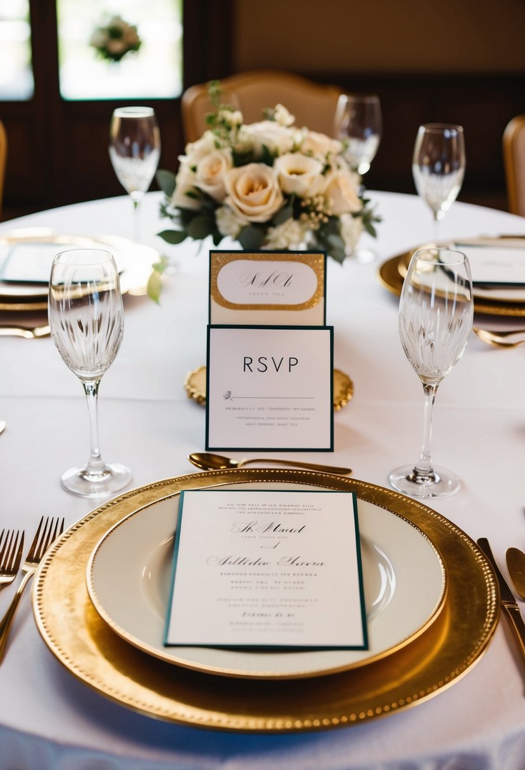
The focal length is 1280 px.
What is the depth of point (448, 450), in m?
1.22
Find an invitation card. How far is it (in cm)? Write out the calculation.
Pixel: (267, 571)
Endpoints: (173, 568), (361, 573)
Apparent size = √((361 − 173)² + (573 − 568)²) = 188 px
Actual size ≈ 14.0 cm
Distance from the camera = focal length × actual size ÷ apparent size = 1280 × 14.0 ÷ 188 = 95.3 cm
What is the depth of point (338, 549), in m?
0.98
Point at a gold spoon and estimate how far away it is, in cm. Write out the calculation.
Pixel: (229, 463)
Endpoints: (188, 458), (351, 470)
Apparent size = √((351 − 188)² + (470 − 458)²) = 163 px
Actual size ≈ 14.9 cm
Distance from the camera = focal length × actual size ÷ apparent size = 1280 × 14.9 ÷ 163 = 117.0 cm
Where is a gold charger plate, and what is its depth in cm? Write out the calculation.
Pixel: (264, 696)
Endpoints: (37, 623), (491, 631)
Apparent size = √((491 − 37)² + (631 − 623)²) = 454 px
Actual size ≈ 31.5 cm
Distance from the camera = focal length × actual size ÷ apparent size = 1280 × 31.5 ÷ 454 = 88.8 cm
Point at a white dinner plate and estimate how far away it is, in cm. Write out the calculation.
Pixel: (147, 594)
Endpoints: (89, 591), (443, 597)
Apparent size = √((443 − 89)² + (597 − 591)²) = 354 px
Actual size ≈ 26.2 cm
Distance from the camera = focal length × actual size ÷ apparent size = 1280 × 26.2 ÷ 354 = 94.7 cm
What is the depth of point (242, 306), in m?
1.27
